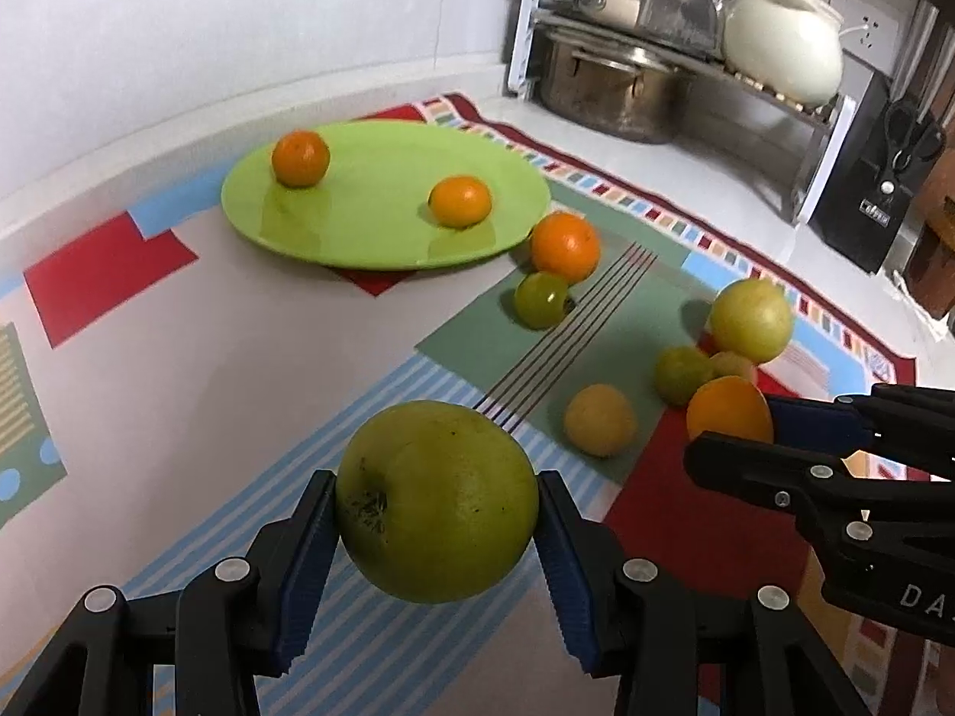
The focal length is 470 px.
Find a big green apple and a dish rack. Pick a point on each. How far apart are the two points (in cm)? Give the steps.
Big green apple: pixel (438, 491), depth ≈ 9.0 cm
Dish rack: pixel (548, 2), depth ≈ 45.3 cm
Gap across the image ≈ 49.9 cm
Depth gap = 45.3 − 9.0 = 36.3 cm
Total distance = √(gap across the image² + depth gap²) = √(49.9² + 36.3²) = 61.7 cm
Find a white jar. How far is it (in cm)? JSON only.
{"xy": [769, 54], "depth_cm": 30.9}
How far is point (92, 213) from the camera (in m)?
0.245
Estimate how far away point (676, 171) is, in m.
0.440
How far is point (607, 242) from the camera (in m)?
0.300
